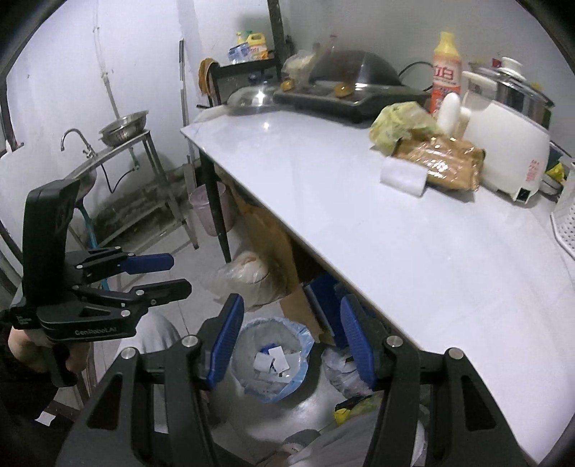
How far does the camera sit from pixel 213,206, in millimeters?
793

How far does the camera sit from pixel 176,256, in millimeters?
1227

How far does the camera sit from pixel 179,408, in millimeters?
42

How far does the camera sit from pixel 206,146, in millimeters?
441

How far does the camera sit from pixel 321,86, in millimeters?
468

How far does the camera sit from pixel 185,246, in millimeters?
1281

